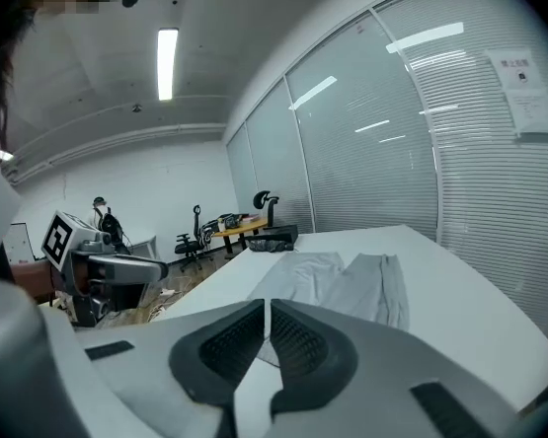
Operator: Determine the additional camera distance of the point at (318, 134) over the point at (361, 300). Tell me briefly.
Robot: 92 cm behind.
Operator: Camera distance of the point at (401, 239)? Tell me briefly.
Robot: Roughly 59 cm.
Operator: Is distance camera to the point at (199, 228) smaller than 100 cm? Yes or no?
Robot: no
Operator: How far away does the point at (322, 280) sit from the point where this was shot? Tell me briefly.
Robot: Approximately 45 cm.
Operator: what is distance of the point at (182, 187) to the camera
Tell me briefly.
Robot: Roughly 270 cm.
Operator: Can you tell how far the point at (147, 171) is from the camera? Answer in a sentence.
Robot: It's roughly 233 cm from the lens.
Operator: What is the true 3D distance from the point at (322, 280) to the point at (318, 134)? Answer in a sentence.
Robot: It's about 127 cm.
